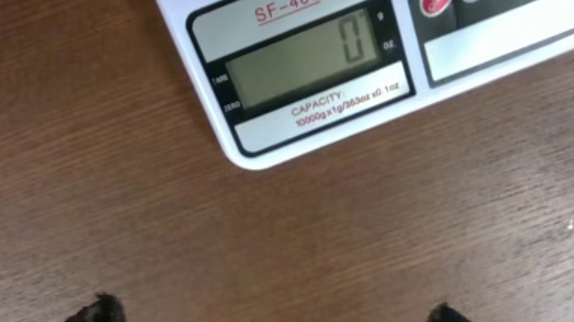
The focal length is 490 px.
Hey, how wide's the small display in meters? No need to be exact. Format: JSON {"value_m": 0.02}
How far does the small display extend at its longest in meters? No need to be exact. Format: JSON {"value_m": 0.05}
